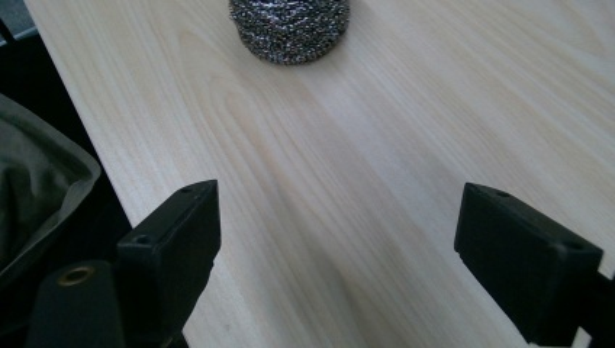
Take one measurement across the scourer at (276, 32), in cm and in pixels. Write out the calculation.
True size ~ 5.3 cm
Endpoints: (238, 32), (344, 32)
Size in the image = 344 - 238 = 106 px
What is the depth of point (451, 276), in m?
0.131
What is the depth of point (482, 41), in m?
0.163
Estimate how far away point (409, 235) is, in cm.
13.7
